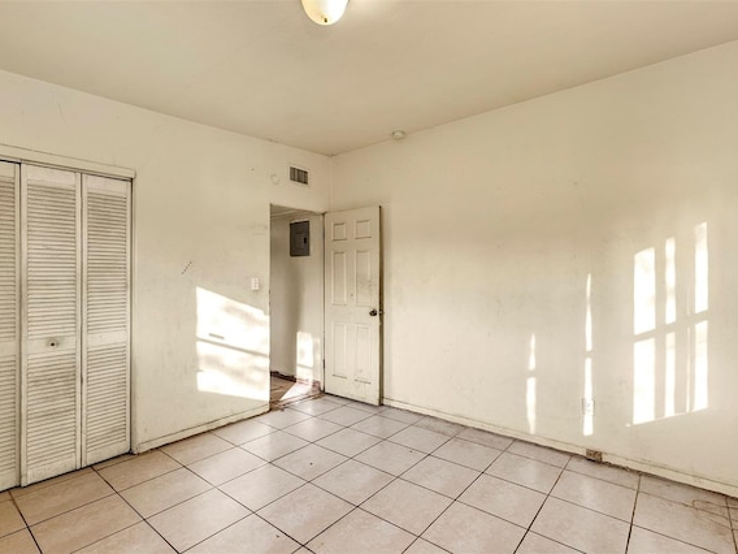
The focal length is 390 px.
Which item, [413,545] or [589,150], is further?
[589,150]

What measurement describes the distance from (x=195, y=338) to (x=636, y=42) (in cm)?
391

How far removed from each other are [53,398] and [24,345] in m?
0.43

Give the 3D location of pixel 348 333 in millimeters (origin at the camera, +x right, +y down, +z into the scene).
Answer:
(-227, 641, 4383)

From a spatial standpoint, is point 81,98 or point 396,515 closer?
point 396,515

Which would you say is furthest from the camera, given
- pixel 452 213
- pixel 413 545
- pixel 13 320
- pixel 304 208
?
pixel 304 208

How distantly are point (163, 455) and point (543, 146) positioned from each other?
3.91m

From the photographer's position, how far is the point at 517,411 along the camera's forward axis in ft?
10.7

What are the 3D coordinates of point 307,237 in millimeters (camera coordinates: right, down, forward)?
(-786, -506, 4930)

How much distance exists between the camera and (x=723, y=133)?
245 centimetres

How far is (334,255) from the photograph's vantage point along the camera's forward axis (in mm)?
4504

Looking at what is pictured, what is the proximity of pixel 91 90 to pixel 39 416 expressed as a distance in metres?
2.36

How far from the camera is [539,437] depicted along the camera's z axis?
10.4 feet

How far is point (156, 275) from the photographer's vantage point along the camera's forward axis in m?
3.21

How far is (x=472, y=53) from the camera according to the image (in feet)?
8.10

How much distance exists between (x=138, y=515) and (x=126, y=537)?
200 mm

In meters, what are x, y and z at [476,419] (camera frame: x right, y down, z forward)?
(0.97, 1.29, 3.50)

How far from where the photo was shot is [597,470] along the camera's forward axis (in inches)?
109

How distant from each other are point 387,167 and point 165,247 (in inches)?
90.4

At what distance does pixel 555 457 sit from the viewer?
2.97 metres

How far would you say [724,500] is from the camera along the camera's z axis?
2.39 m

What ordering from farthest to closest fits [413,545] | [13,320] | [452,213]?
[452,213] → [13,320] → [413,545]

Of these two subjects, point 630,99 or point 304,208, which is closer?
point 630,99
